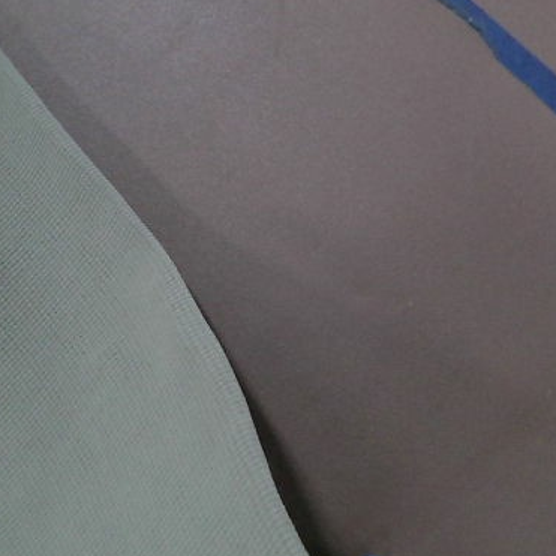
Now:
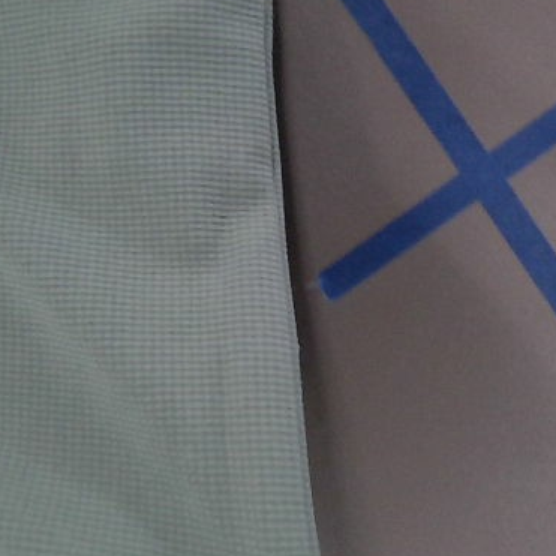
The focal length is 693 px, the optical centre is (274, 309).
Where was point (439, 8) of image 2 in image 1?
out of view
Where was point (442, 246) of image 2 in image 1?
out of view
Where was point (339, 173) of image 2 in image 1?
out of view
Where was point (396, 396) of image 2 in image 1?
out of view
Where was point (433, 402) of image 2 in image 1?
out of view
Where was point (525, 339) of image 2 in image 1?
out of view
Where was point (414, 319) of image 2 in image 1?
out of view
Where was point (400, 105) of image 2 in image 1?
out of view
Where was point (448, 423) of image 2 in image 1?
out of view
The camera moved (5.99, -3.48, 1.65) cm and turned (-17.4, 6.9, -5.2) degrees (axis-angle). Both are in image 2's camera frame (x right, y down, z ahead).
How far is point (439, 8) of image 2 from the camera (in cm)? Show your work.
In image 1: out of view, so can't triangulate
Depth ≈ 20.0 cm
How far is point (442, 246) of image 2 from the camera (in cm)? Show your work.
In image 1: out of view, so can't triangulate
Depth ≈ 20.8 cm
